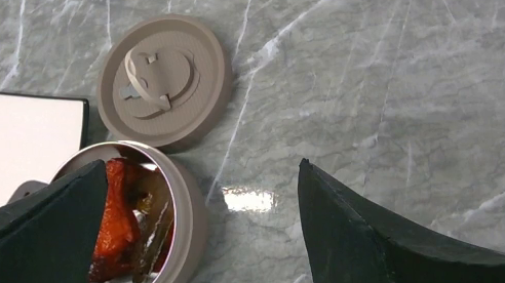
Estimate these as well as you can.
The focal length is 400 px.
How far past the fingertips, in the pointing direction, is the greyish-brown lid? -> 14.2 centimeters
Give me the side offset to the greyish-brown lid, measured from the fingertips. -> left: 3.6 centimeters
